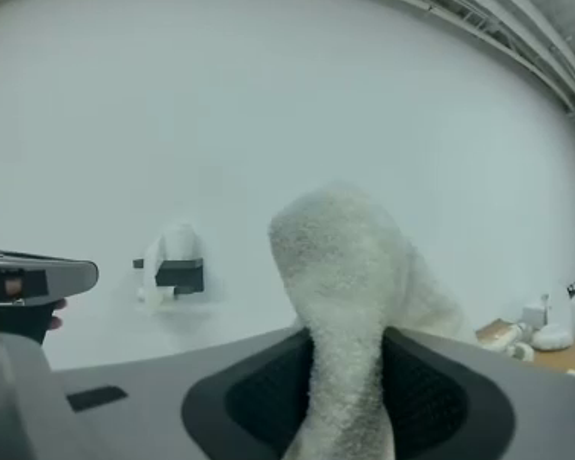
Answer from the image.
From the camera, how far is point (x=212, y=92)?
Answer:
It's about 28.1 inches away.
what is distance of point (x=205, y=31) to the camera
Answer:
Around 28.4 inches.
Depth estimate for point (x=282, y=81), please.
Answer:
Around 29.7 inches.
What's the range from the camera to point (x=313, y=157)?
Answer:
Close to 29.6 inches.
Which of point (x=379, y=159) and point (x=562, y=174) is at the front, depth-wise?
Answer:
Point (x=379, y=159), I think.
Please tell me the depth of point (x=499, y=375) as seen from the camera.
Answer:
Maybe 1.7 inches.
how far point (x=212, y=92) from point (x=313, y=157)
Answer:
16.2 inches
